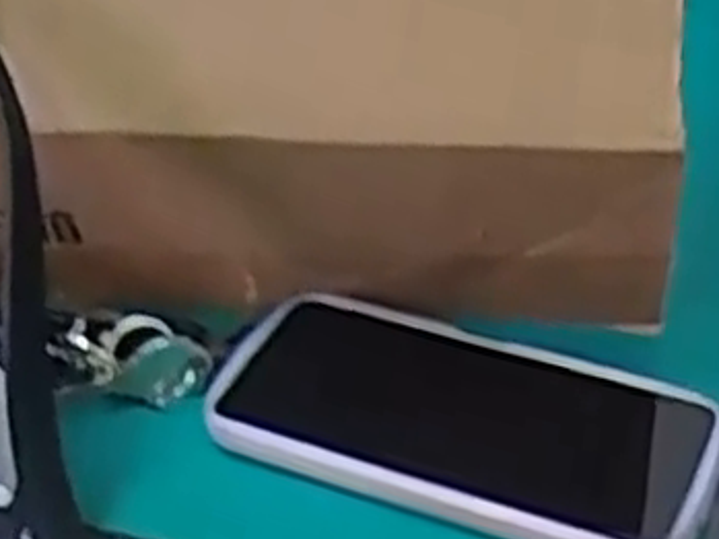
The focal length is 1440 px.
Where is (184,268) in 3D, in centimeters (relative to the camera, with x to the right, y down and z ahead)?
(-6.8, 0.0, 55.7)

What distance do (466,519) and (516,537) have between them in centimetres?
1.7

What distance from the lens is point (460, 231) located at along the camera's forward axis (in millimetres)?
508

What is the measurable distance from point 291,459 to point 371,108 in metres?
0.355

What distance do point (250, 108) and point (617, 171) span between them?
39.5cm

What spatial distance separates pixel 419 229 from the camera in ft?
1.673

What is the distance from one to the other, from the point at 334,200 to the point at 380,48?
0.287 m

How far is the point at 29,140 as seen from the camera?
1.574ft

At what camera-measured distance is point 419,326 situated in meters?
0.548

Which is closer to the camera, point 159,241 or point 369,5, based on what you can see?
point 159,241

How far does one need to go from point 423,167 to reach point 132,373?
134mm

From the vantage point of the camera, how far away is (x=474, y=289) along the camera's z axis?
536 mm

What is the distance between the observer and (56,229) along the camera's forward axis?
54.3 cm

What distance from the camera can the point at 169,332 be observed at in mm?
536

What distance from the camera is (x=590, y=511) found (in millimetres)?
659

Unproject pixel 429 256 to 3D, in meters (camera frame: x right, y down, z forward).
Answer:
(0.025, -0.005, 0.522)

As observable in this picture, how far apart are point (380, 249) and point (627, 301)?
3.72 inches

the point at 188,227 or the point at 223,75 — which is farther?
the point at 223,75

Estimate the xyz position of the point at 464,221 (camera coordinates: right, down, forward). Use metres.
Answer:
(0.037, -0.017, 0.502)

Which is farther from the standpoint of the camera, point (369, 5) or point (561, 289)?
point (369, 5)

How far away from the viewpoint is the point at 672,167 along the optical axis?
471 millimetres
